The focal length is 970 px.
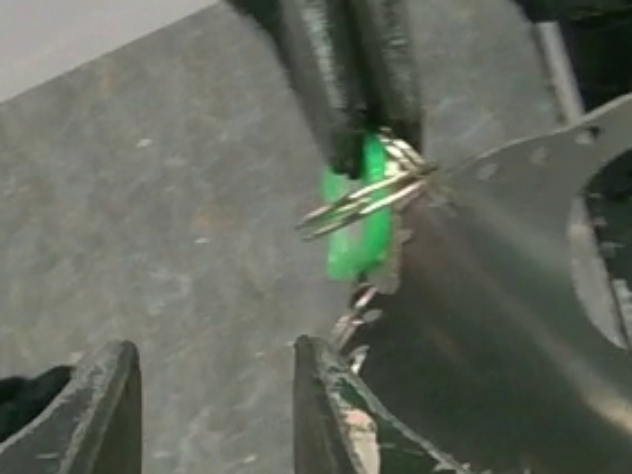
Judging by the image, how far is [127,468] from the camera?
126 mm

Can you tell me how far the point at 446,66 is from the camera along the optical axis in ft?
2.328

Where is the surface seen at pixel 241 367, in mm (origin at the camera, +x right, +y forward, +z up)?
(-50, 634, -85)

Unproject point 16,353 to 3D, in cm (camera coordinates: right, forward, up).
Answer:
(-23.5, 74.1, -9.2)

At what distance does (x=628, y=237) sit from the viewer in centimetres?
56.4

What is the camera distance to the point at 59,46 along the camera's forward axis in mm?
971

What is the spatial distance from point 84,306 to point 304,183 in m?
0.195

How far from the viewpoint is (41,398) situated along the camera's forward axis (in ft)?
2.200

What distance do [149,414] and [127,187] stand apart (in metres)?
0.224

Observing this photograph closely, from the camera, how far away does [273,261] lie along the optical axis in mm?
675

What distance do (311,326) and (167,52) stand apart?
1.203 ft

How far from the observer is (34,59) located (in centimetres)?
98.3

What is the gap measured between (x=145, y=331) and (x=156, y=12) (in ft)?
1.266

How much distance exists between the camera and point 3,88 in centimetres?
100.9

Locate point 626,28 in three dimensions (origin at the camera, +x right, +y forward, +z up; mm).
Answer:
(173, 568, 118)

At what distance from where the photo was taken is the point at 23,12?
3.073ft
